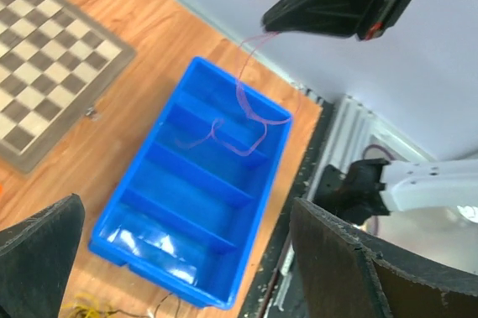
State the lateral offset of the blue bin at x=220, y=298 with respect to the gripper tips.
[a] left: 1.7 inches
[b] right: 1.7 inches
b
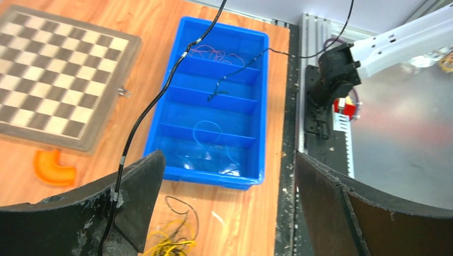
State the lateral offset of the small metal shackle at x=124, y=92 with respect to the gripper tips.
[a] left: 8.9 inches
[b] right: 8.9 inches
a
